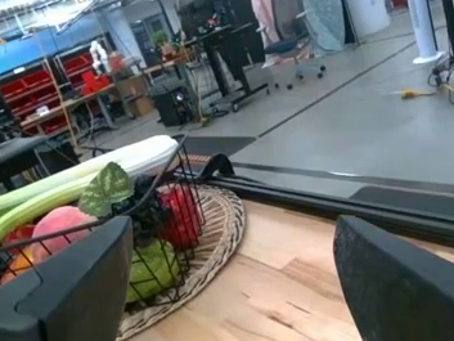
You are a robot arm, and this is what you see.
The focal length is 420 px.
> Would the basket located at column 167, row 214 remain out ahead of the end effector after it moves 57 cm forward? Reply YES or NO.
NO
> Sideways move to line up with the basket located at column 167, row 214, please. Answer in a sentence.
The side-to-side move that centers the gripper on the basket located at column 167, row 214 is 4.4 cm left.
